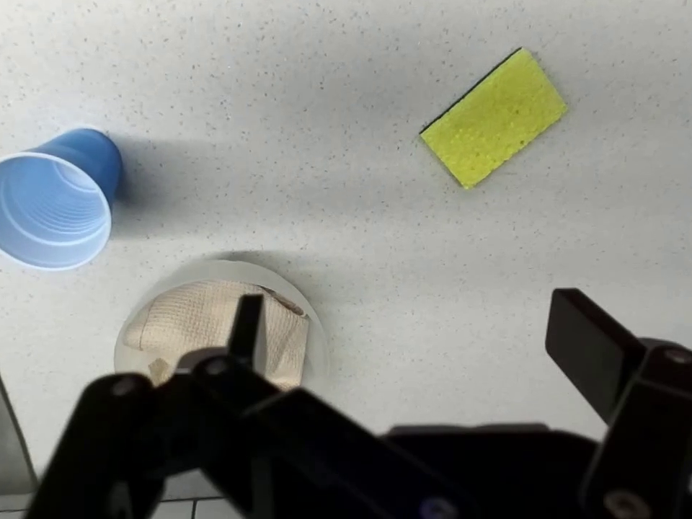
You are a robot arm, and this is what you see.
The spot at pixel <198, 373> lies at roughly 10.7 centimeters from the camera.
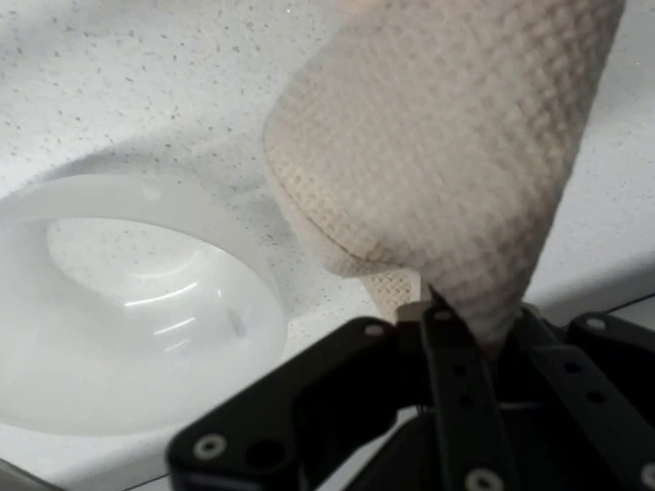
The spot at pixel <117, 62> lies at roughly 27.8 centimeters from the camera.
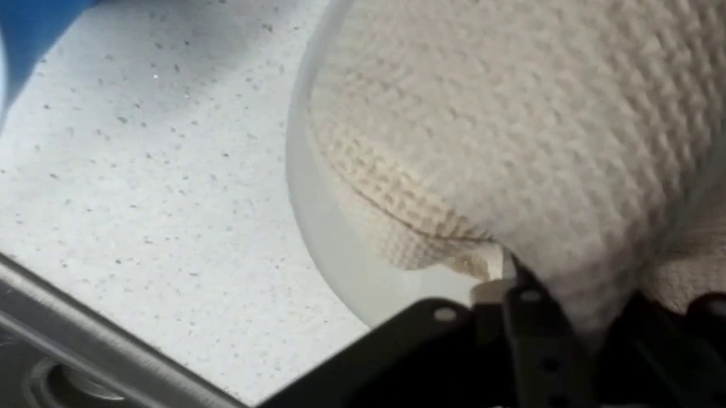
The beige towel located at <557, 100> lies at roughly 11.4 centimeters from the camera.
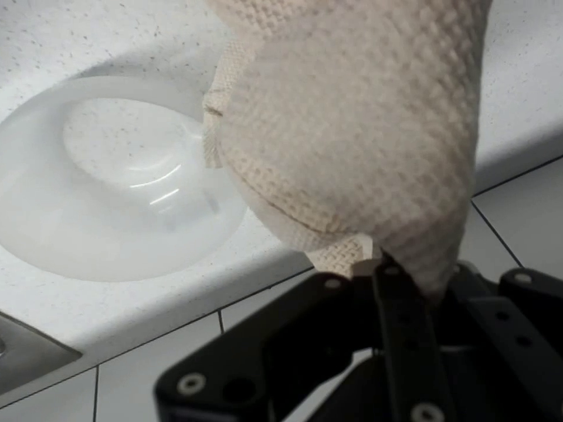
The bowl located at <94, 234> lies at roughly 43.0 centimeters from the camera.
